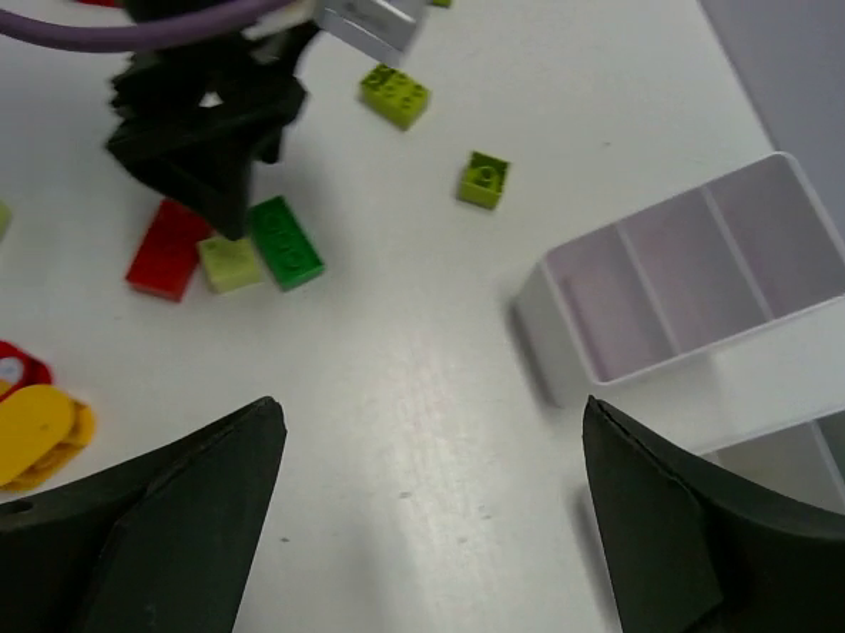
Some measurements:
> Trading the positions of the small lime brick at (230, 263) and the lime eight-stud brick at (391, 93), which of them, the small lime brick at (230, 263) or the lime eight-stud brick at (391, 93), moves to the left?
the lime eight-stud brick
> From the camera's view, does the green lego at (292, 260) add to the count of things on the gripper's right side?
no
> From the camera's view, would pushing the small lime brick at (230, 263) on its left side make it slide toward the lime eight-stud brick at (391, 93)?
yes
